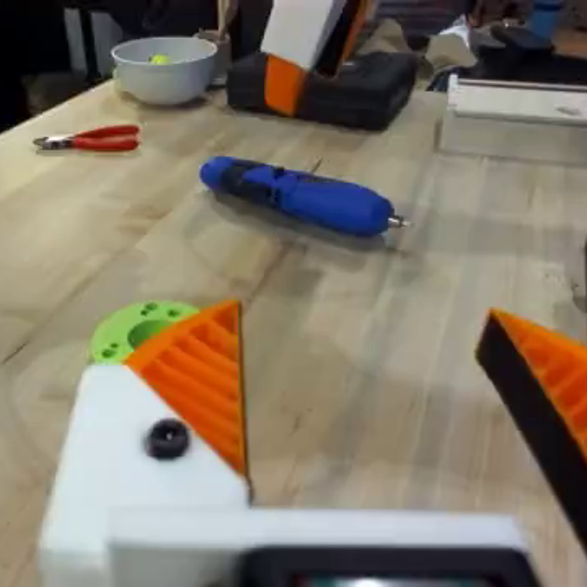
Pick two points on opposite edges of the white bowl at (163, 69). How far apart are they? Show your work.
Physical size ≈ 14.0 cm
Edges: (114, 70), (214, 70)
Size in pixels = 214 − 114 = 100 px
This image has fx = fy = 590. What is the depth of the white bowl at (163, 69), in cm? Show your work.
Depth = focal length × physical size ÷ size in pixels = 590 × 14.0 ÷ 100 = 82.6 cm
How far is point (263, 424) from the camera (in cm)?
37.6
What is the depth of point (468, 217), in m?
0.585
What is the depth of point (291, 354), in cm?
42.8
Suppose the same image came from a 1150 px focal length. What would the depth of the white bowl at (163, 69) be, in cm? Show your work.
Depth = focal length × physical size ÷ size in pixels = 1150 × 14.0 ÷ 100 = 161.0 cm
